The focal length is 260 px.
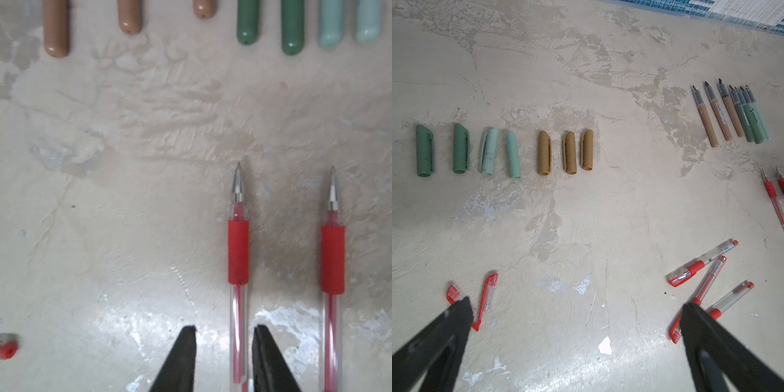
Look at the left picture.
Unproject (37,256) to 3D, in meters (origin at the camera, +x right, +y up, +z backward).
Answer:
(-0.092, -0.033, -0.163)

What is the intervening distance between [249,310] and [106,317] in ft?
0.266

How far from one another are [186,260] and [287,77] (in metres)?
0.101

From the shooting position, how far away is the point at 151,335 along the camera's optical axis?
0.147 meters

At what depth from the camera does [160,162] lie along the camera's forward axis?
0.140 metres

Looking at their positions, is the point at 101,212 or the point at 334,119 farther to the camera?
the point at 101,212

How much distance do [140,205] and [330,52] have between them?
119 millimetres

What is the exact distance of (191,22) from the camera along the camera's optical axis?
13.3 cm

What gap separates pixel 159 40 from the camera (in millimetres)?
137

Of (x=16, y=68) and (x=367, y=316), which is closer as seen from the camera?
(x=367, y=316)

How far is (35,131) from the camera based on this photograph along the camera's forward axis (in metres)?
0.159

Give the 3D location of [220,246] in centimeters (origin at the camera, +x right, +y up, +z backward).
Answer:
(1.3, -2.5, -13.4)

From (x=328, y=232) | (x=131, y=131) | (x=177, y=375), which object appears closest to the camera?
(x=177, y=375)

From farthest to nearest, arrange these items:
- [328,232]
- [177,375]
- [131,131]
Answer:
[131,131], [328,232], [177,375]

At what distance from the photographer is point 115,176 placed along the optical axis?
0.485 feet

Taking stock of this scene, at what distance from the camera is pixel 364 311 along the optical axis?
117mm

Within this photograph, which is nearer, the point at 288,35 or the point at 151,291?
the point at 288,35

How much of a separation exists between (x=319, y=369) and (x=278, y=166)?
0.098 metres

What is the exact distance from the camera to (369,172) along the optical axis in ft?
0.373

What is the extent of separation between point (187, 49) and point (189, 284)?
0.115 m

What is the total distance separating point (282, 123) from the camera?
12.3cm

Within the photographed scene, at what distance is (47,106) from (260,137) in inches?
4.74

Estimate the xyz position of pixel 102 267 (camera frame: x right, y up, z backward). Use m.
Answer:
(-0.052, -0.038, -0.153)
